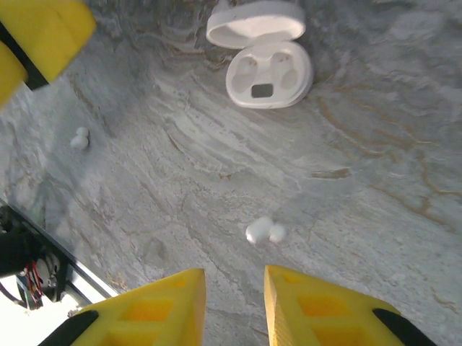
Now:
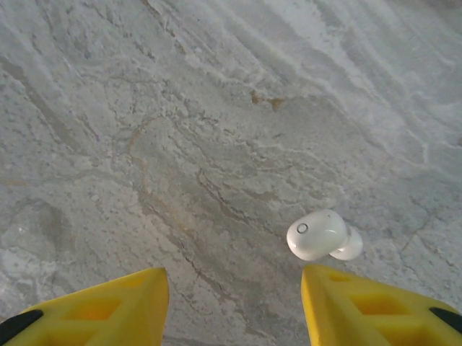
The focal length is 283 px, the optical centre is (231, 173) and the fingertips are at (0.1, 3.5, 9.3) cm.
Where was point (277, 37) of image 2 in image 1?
[222, 149]
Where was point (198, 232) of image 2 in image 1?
[213, 244]
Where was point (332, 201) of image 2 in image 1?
[264, 218]
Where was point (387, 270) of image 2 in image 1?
[304, 255]
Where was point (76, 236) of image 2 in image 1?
[169, 254]
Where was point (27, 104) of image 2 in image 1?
[149, 197]
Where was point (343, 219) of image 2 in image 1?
[272, 227]
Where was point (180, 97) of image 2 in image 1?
[195, 183]
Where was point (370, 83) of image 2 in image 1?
[262, 158]
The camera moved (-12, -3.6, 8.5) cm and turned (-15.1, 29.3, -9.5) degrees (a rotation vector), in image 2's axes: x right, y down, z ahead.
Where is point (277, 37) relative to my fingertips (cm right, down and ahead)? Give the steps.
Same point in image 1: (222, 149)
Lens distortion: small
Without the rotation = (222, 149) rotated by (15.1, -29.3, 9.5) degrees = (66, 42)
Parallax in x = 66 - 277 = -211 px
Pixels from centre = 66 - 231 = -165 px
Depth = (focal length * move right - pixels from centre * move ahead) / parallax = (283 * (-12) - (-165) * 8.5) / (-211) = (-3396 - (-1402.5)) / (-211) = -1993.5 / (-211) = 9.4 cm
Right of the camera = (x - centre x) * depth / focal length = (277 - 231) * 9.4 / 283 = 1.5 cm
Down from the camera = (y - centre y) * depth / focal length = (37 - 173) * 9.4 / 283 = -4.5 cm
Offset = (right, down, depth) - fingertips = (1.5, -4.5, 9.4) - (0.1, 3.5, 9.3) = (1.4, -8.0, 0.1) cm
Would the fingertips close on that exact spot? no
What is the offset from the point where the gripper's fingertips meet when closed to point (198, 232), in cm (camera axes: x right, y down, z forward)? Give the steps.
Same point in image 1: (213, 244)
Lens distortion: small
Without the rotation = (213, 244) rotated by (15.1, -29.3, 9.5) degrees = (43, 155)
Parallax in x = 43 - 198 = -155 px
Pixels from centre = 43 - 231 = -188 px
Depth = (focal length * move right - pixels from centre * move ahead) / parallax = (283 * (-12) - (-188) * 8.5) / (-155) = (-3396 - (-1598)) / (-155) = -1798 / (-155) = 11.6 cm
Right of the camera = (x - centre x) * depth / focal length = (198 - 231) * 11.6 / 283 = -1.4 cm
Down from the camera = (y - centre y) * depth / focal length = (232 - 173) * 11.6 / 283 = 2.4 cm
Offset = (right, down, depth) - fingertips = (-1.4, 2.4, 11.6) - (0.1, 3.5, 9.3) = (-1.5, -1.1, 2.3) cm
Would the fingertips close on that exact spot? no
